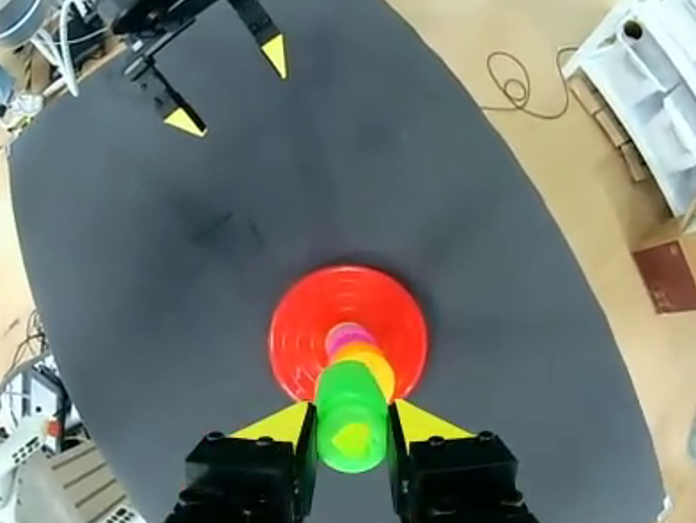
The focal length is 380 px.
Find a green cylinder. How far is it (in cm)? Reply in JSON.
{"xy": [353, 413], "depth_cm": 10.6}
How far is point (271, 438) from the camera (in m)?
0.090
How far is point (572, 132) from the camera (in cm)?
130.1
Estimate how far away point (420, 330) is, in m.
0.395
